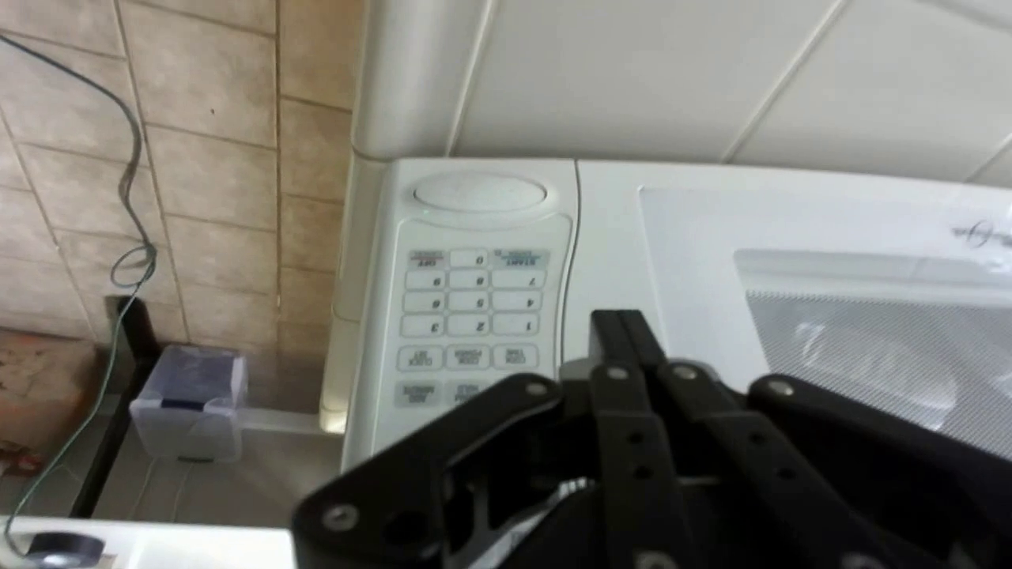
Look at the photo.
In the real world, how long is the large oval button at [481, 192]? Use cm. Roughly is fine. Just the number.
6

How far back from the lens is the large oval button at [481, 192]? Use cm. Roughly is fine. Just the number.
28

